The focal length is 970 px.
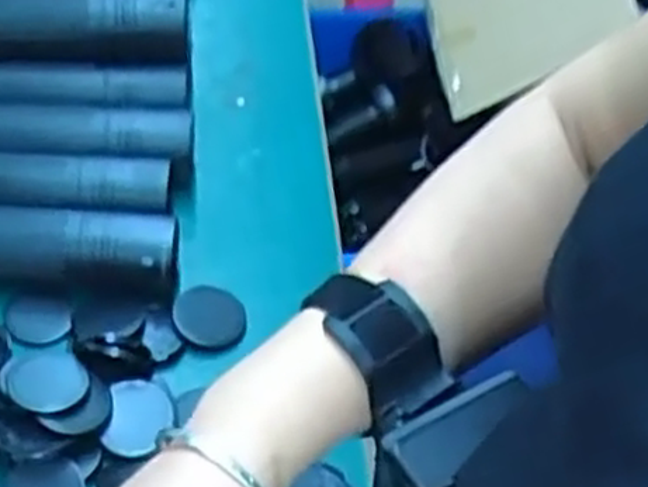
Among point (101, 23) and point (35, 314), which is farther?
point (101, 23)

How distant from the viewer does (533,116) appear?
1.387 ft

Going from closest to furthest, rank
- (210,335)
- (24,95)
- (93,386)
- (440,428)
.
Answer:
(440,428)
(93,386)
(210,335)
(24,95)

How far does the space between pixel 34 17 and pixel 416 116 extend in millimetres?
888

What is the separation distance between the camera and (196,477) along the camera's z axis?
351 millimetres

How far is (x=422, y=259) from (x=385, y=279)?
0.017m

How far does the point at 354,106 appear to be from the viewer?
1532mm

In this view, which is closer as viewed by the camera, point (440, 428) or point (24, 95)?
point (440, 428)

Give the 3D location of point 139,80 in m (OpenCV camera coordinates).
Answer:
(-0.148, -0.130, 0.776)

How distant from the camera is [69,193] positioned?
691mm

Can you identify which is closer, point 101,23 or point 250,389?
point 250,389

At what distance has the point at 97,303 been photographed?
0.679m

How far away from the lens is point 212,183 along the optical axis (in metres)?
0.773

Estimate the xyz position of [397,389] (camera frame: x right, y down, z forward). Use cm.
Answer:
(2.8, 5.7, 38.3)

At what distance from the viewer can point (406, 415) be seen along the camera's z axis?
378 millimetres

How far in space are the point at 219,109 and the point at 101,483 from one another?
373mm

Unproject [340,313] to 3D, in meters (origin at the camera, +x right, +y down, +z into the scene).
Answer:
(0.006, 0.027, 0.380)

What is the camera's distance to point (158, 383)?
2.041ft

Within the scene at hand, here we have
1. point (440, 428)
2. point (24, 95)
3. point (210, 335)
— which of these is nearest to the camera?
point (440, 428)

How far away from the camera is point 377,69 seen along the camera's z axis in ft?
5.172

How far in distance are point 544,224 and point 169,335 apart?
333mm

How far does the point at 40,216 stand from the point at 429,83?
3.339ft

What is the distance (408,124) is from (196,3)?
67.2cm
